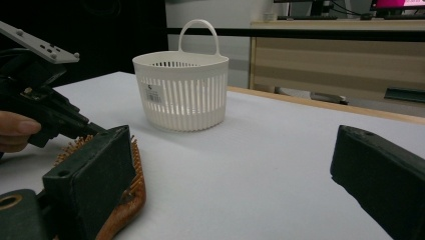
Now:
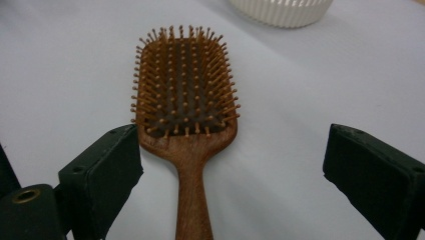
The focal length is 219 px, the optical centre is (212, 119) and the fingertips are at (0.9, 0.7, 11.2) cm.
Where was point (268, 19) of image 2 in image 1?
[179, 127]
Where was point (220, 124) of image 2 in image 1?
[125, 196]
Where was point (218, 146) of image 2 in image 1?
[124, 215]
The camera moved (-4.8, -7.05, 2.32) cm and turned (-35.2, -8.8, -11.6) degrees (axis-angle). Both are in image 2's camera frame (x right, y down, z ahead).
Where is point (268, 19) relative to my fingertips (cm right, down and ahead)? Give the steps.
Match in image 1: (179, 127)
Lens distortion: small
With the camera's turn undone = (179, 127) rotated by (35.2, 8.8, 11.6) degrees = (225, -27)
Parallax in y = -27 − 19 = -46 px
Pixels from centre = -27 − 119 = -146 px
Depth = (focal length × move down − pixels from centre × move ahead) ÷ parallax = (219 × (-7.05) − (-146) × 2.32) ÷ (-46) = (-1543.95 − (-338.72)) ÷ (-46) = -1205.23 ÷ (-46) = 26.2 cm
Right of the camera ≈ 6.7 cm
Down from the camera ≈ -12.1 cm
From the fingertips = (right, down, depth) − fingertips = (6.7, -12.1, 26.2) − (0.9, 0.7, 11.2) = (5.8, -12.8, 15.0) cm
Would the fingertips close on that exact spot? no
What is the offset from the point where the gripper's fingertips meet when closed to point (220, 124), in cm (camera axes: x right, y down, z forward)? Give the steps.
Match in image 1: (125, 196)
Lens distortion: small
With the camera's turn undone = (125, 196) rotated by (35.2, 8.8, 11.6) degrees = (163, 42)
Parallax in y = 42 − 124 = -82 px
Pixels from centre = 42 − 119 = -77 px
Depth = (focal length × move down − pixels from centre × move ahead) ÷ parallax = (219 × (-7.05) − (-77) × 2.32) ÷ (-82) = (-1543.95 − (-178.64)) ÷ (-82) = -1365.31 ÷ (-82) = 16.7 cm
Right of the camera = (x − centre x) × depth ÷ focal length = (220 − 212) × 16.7 ÷ 219 = 0.6 cm
Down from the camera = (y − centre y) × depth ÷ focal length = (124 − 119) × 16.7 ÷ 219 = 0.4 cm
From the fingertips = (right, down, depth) − fingertips = (0.6, 0.4, 16.7) − (0.9, 0.7, 11.2) = (-0.3, -0.3, 5.5) cm
Would the fingertips close on that exact spot? no
